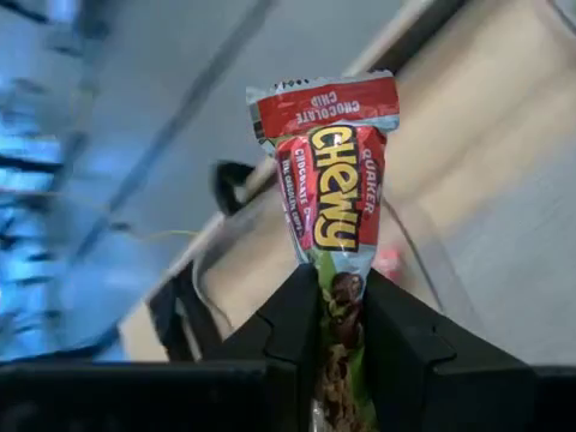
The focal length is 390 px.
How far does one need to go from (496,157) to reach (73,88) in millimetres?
3181

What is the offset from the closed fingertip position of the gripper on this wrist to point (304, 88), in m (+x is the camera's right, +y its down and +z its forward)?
(-0.010, -0.058, 0.008)

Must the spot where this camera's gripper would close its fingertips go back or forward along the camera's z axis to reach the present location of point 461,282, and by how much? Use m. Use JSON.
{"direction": "forward", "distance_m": 0.175}

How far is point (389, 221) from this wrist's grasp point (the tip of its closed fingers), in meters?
0.229

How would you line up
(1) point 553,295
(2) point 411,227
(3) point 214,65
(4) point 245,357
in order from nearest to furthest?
(4) point 245,357, (1) point 553,295, (2) point 411,227, (3) point 214,65

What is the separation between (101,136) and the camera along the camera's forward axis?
252.8 cm

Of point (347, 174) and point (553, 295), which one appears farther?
point (553, 295)

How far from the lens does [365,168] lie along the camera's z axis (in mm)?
100

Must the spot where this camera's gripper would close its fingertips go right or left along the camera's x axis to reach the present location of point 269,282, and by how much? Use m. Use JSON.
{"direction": "left", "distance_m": 0.034}

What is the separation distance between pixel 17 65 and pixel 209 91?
2.602 metres

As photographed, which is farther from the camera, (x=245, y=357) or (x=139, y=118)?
(x=139, y=118)

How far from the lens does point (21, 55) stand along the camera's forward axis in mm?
3363

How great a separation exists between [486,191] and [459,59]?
0.111 meters

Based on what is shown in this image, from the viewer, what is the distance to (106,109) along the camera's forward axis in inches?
98.81

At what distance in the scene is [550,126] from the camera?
0.259 m

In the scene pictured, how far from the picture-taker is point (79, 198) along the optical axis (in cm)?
263.3

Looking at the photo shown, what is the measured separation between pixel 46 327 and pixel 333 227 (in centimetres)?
316.5

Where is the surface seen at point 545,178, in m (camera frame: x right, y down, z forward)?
(0.177, -0.026, 0.257)

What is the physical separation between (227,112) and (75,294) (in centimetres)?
165.5

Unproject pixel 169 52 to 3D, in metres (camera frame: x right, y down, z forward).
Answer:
(-0.631, -0.878, 2.114)

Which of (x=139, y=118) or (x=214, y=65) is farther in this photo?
(x=139, y=118)

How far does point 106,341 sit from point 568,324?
7.694 feet

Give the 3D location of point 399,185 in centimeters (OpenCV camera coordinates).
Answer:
(9.4, -2.6, 32.4)

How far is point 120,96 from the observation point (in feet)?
7.917

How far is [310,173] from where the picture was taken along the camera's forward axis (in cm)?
10.2

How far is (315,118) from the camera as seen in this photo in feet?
0.373

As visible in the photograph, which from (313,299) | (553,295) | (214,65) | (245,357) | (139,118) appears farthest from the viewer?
(139,118)
